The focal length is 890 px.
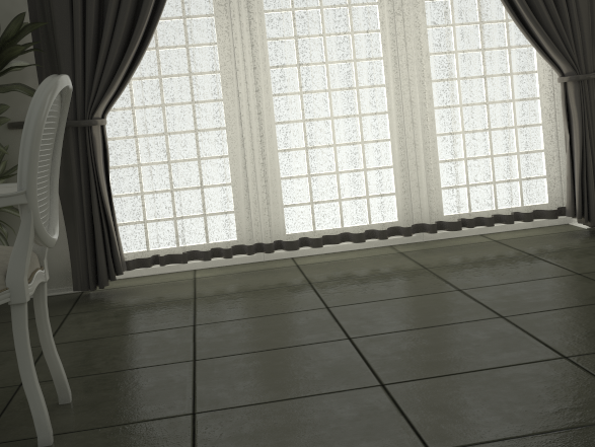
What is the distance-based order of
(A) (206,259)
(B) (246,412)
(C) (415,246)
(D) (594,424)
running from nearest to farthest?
(D) (594,424) → (B) (246,412) → (A) (206,259) → (C) (415,246)

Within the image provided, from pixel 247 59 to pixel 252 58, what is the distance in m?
0.05

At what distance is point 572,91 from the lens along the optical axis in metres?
5.04

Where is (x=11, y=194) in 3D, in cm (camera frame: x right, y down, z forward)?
(-79, -8, 254)

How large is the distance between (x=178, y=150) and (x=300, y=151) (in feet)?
2.26

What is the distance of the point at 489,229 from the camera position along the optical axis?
18.5 feet

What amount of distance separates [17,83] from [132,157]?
72cm

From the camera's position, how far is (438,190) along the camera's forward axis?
5.30 metres

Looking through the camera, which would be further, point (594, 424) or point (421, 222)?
point (421, 222)

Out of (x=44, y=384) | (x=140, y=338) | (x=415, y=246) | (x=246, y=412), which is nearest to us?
(x=246, y=412)

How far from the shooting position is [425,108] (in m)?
5.15

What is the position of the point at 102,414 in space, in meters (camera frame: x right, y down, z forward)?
(-0.60, 0.59, 2.89)

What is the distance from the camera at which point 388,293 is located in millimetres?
4193

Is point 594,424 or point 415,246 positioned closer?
point 594,424

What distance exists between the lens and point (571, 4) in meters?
5.00

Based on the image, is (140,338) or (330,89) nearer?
(140,338)

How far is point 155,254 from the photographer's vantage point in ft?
17.0

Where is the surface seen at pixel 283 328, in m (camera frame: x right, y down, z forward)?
(-0.06, 0.43, 3.73)

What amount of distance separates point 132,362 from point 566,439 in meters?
1.78

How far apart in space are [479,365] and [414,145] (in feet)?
8.22

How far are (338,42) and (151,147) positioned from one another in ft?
3.96

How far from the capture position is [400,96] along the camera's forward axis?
513 cm

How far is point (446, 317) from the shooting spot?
11.8 ft
